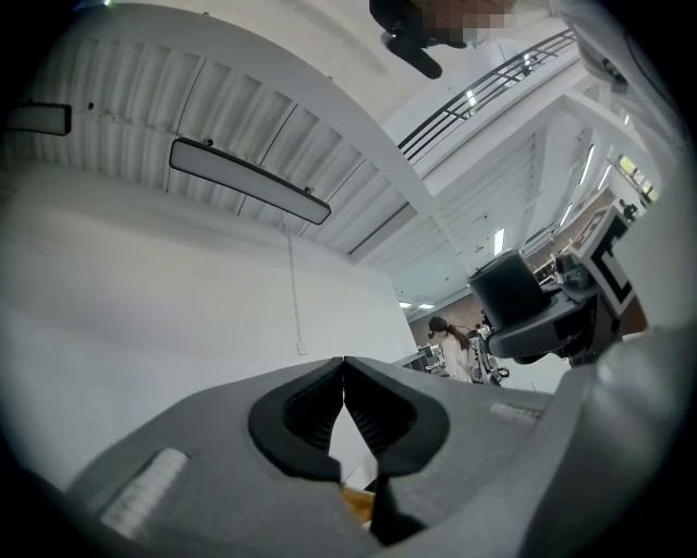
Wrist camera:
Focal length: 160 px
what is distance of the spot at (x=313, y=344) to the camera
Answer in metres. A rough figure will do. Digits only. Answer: 1.3
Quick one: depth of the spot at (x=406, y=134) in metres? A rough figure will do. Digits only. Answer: 2.1
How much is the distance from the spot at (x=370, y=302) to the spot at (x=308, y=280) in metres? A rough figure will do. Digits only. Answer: 1.0
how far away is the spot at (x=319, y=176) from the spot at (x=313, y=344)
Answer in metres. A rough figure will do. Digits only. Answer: 1.5
